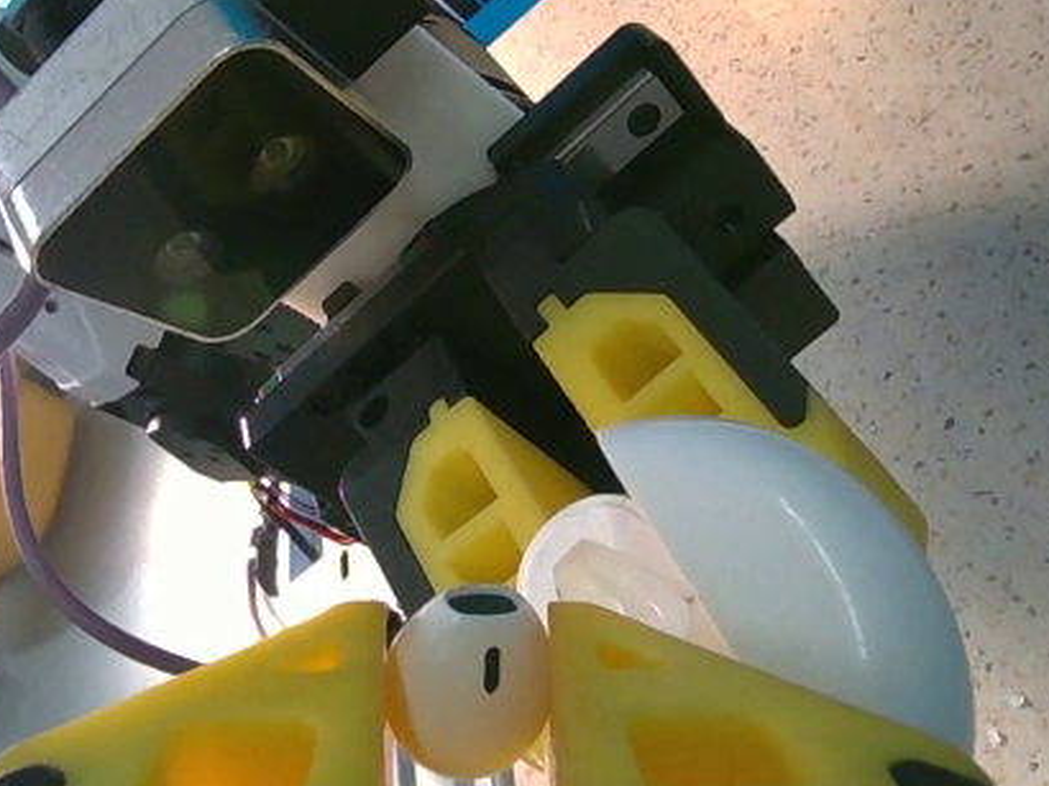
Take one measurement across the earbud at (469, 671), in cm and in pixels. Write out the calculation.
Physical span ≈ 1.5 cm
Edge pixels: (469, 587), (469, 777)
Span in the image = 777 - 587 = 190 px
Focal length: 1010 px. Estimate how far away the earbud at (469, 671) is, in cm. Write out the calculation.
Distance from the camera = focal length × physical span / span in the image = 1010 × 1.5 / 190 = 8.0 cm
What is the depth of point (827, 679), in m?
0.083
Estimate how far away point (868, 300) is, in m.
0.352
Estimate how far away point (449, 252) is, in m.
0.160
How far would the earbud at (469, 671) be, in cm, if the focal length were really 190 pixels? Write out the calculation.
Distance from the camera = focal length × physical span / span in the image = 190 × 1.5 / 190 = 1.5 cm
